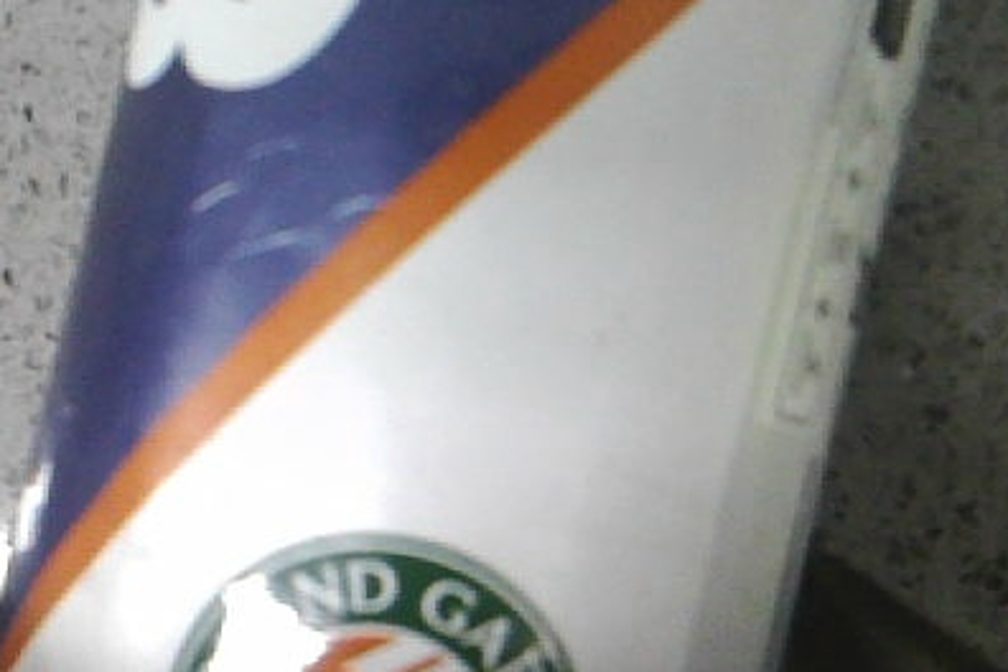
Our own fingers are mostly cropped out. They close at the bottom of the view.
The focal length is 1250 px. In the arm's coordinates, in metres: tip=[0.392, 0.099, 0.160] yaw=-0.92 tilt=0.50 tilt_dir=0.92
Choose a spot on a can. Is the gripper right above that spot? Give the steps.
Can: pixel (525, 54)
Going straight down, the gripper lands at: (370, 660)
Gap right in the image ≈ 0.017 m
Gap up in the image ≈ 0.045 m
Image right, in the arm's axes = (cos(yaw), sin(yaw)) = (cos(-0.92), sin(-0.92)) = (0.606, -0.796)
Image up, in the arm's axes = (-sin(yaw), cos(yaw)) = (0.796, 0.606)
Move = gap right × image right + gap up × image up = 0.017 × (0.606, -0.796) + 0.045 × (0.796, 0.606) = (0.046, 0.014) m
New position = tip + move = (0.392, 0.099) + (0.046, 0.014) = (0.438, 0.113) m
Distance to move = √(0.046² + 0.014²) = 0.048 m
Lined up (within 0.02 m)? 0.048 ≥ 0.02, so no
